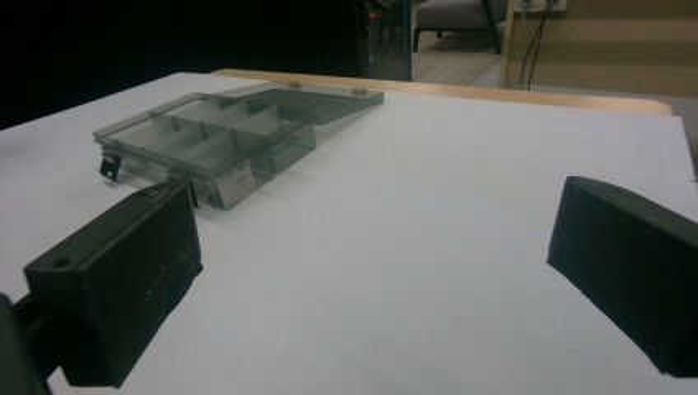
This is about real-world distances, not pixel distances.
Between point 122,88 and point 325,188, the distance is 875 mm.
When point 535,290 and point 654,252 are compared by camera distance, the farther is point 535,290.
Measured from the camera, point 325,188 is 307 mm away.
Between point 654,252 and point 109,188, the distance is 408 mm.
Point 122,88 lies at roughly 918 mm from the camera.
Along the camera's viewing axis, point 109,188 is 350 mm out.
